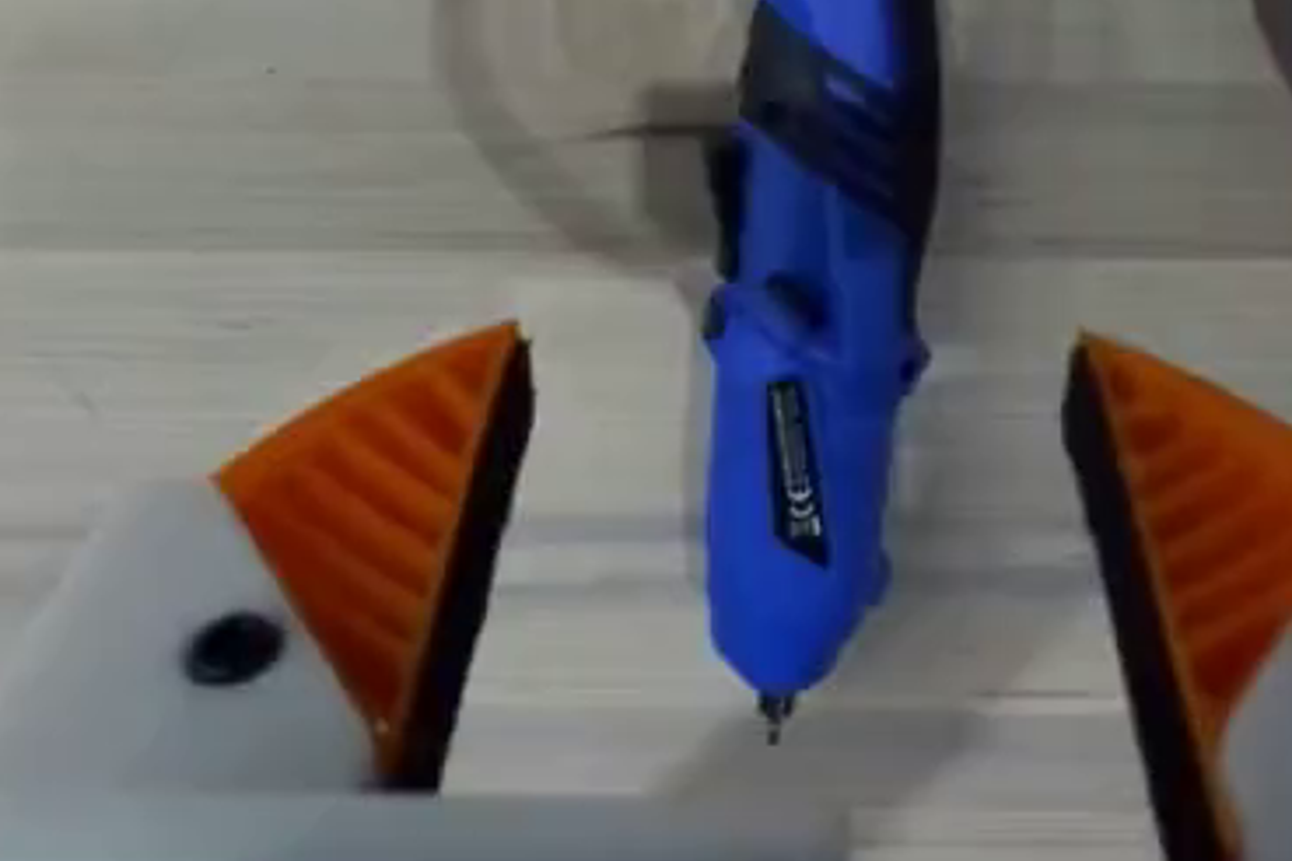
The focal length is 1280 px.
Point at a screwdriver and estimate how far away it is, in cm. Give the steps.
Pixel: (817, 411)
Edges: (706, 304), (915, 319)
Size in pixels = sqrt((915 - 706)^2 + (319 - 304)^2) = 210 px
Actual size ≈ 5.1 cm
Depth = focal length * actual size / size in pixels = 1280 * 5.1 / 210 = 31.1 cm
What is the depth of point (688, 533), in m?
0.37
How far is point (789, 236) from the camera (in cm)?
29.9
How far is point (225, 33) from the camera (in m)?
0.32
